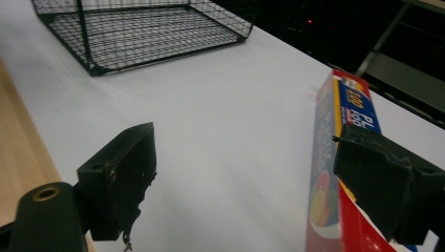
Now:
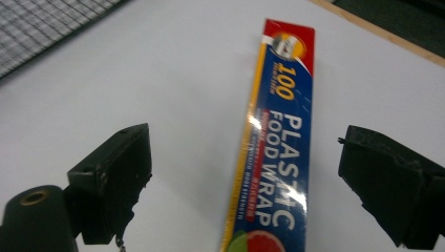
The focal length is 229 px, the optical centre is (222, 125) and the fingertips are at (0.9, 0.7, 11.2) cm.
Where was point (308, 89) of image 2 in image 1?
[371, 106]
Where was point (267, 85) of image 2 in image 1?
[344, 98]
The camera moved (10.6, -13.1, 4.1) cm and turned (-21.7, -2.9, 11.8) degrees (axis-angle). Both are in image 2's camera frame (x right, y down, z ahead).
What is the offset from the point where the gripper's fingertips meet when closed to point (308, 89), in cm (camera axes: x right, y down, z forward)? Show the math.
Match in image 1: (371, 106)
Lens distortion: small
Corrected for the turn = (371, 106) rotated by (21.7, 2.9, -11.8) degrees = (393, -30)
Disparity in y = -30 - 89 = -119 px
Pixels from centre = -30 - 125 = -155 px
Depth = (focal length * move down - pixels from centre * move ahead) / disparity = (229 * (-13.1) - (-155) * 4.1) / (-119) = (-2999.9 - (-635.5)) / (-119) = -2364.4 / (-119) = 19.9 cm
Right of the camera = (x - centre x) * depth / focal length = (308 - 222) * 19.9 / 229 = 7.5 cm
Down from the camera = (y - centre y) * depth / focal length = (89 - 125) * 19.9 / 229 = -3.1 cm
Offset = (right, down, depth) - fingertips = (7.5, -3.1, 19.9) - (0.9, 0.7, 11.2) = (6.6, -3.8, 8.7) cm
Between the fingers? no
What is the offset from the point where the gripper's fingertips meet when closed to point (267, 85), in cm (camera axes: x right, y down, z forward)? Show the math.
Match in image 1: (344, 98)
Lens distortion: small
Corrected for the turn = (344, 98) rotated by (21.7, 2.9, -11.8) degrees = (360, -33)
Disparity in y = -33 - 85 = -118 px
Pixels from centre = -33 - 125 = -158 px
Depth = (focal length * move down - pixels from centre * move ahead) / disparity = (229 * (-13.1) - (-158) * 4.1) / (-118) = (-2999.9 - (-647.8)) / (-118) = -2352.1 / (-118) = 19.9 cm
Right of the camera = (x - centre x) * depth / focal length = (267 - 222) * 19.9 / 229 = 3.9 cm
Down from the camera = (y - centre y) * depth / focal length = (85 - 125) * 19.9 / 229 = -3.5 cm
Offset = (right, down, depth) - fingertips = (3.9, -3.5, 19.9) - (0.9, 0.7, 11.2) = (3.0, -4.2, 8.7) cm
Between the fingers? no
